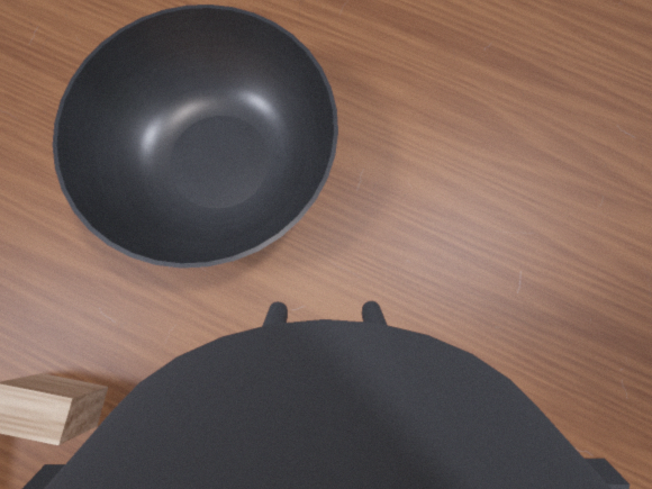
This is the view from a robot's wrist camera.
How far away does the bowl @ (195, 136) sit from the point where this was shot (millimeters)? 275 millimetres
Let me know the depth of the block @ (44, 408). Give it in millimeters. 201 millimetres
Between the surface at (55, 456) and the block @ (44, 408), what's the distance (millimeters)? 57 millimetres
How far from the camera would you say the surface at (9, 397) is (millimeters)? 202 millimetres
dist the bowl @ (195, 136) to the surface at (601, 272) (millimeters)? 344 millimetres
